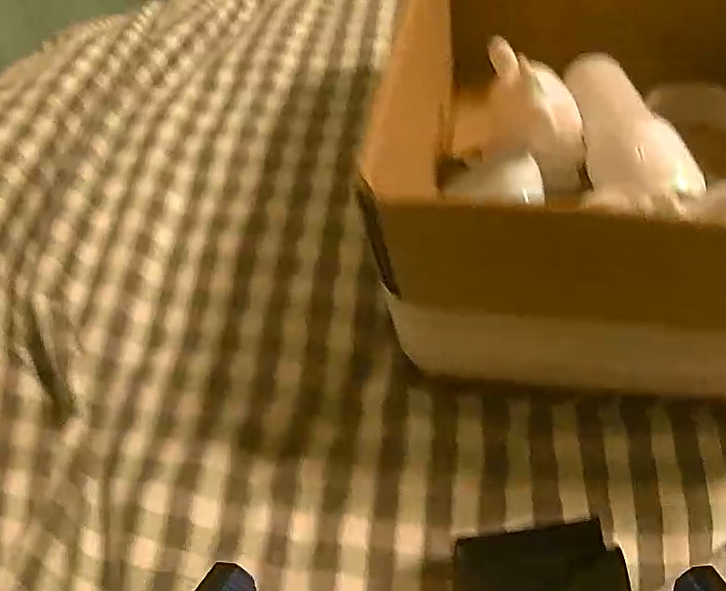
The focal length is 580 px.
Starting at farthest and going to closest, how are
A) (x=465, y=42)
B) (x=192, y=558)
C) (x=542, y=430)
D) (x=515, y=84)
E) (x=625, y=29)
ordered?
(x=465, y=42) → (x=625, y=29) → (x=515, y=84) → (x=542, y=430) → (x=192, y=558)

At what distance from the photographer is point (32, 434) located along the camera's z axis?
0.204m

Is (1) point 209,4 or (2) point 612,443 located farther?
(1) point 209,4

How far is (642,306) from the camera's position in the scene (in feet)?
0.463

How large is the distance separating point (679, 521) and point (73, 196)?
290 mm

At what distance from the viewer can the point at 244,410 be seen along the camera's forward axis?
209mm

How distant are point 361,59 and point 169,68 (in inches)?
4.62

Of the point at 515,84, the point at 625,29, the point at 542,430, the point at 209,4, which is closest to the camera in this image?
the point at 542,430

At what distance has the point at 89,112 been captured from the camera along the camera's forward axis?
294 mm

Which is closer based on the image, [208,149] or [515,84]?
[515,84]

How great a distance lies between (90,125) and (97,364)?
0.141 metres

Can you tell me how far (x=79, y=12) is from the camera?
1.115 meters

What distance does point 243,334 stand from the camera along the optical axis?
0.230m

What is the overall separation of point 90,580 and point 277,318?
125 millimetres

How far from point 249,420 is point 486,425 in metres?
0.087

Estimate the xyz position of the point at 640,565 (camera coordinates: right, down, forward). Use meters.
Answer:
(0.088, 0.084, 0.153)

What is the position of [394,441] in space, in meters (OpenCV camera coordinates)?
(0.011, 0.051, 0.199)

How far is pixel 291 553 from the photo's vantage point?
6.90 inches

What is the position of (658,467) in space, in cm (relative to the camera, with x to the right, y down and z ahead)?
(10.3, 5.8, 17.5)

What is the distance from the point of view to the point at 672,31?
0.263 meters

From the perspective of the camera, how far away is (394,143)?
0.155m

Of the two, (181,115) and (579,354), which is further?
(181,115)

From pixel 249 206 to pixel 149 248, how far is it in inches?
2.00
